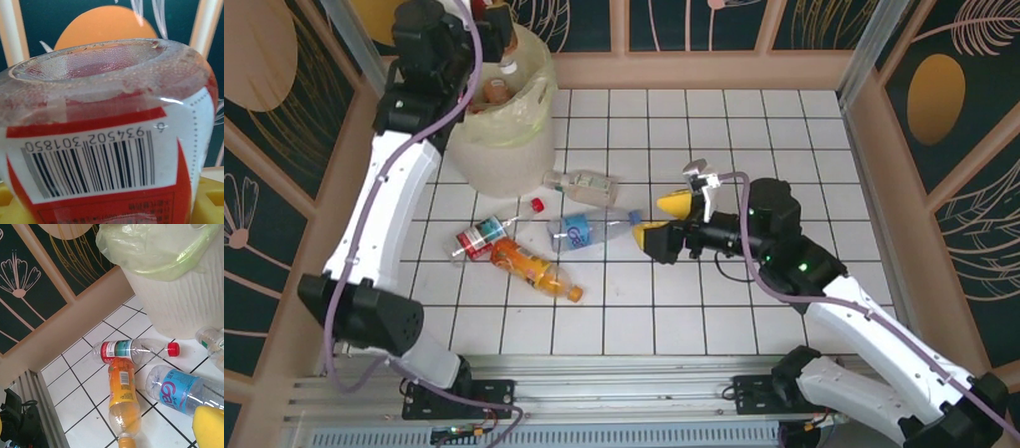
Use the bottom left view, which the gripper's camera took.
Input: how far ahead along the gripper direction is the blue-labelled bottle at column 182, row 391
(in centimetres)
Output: 18.9 centimetres
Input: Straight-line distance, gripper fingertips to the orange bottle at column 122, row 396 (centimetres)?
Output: 30.7 centimetres
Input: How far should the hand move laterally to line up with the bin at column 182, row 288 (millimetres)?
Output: right 171 millimetres
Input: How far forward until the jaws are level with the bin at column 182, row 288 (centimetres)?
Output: 32.1 centimetres
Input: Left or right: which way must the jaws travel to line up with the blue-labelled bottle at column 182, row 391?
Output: right
